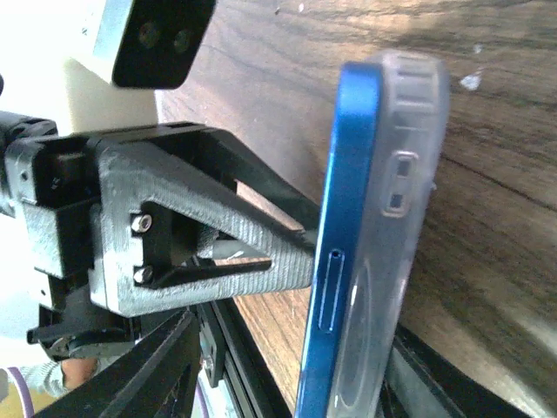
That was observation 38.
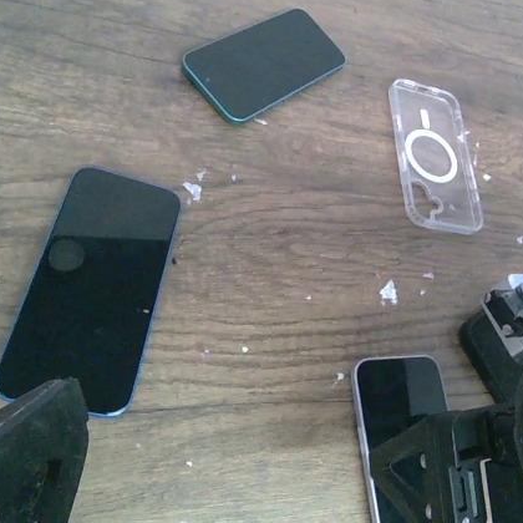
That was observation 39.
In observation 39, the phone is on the left.
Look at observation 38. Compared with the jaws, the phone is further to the right in the image.
